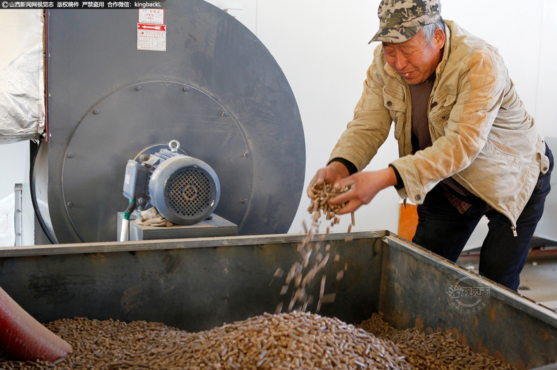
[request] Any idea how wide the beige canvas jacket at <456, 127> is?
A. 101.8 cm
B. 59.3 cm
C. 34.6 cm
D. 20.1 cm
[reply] B
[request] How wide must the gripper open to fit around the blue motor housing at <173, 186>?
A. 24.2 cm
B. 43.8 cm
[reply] A
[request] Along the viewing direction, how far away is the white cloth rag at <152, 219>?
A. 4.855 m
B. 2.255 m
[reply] B
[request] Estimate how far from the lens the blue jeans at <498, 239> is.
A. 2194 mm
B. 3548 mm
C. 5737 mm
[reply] A
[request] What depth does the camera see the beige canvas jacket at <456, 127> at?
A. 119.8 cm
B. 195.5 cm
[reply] B
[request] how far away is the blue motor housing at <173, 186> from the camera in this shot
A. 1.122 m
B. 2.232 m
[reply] B
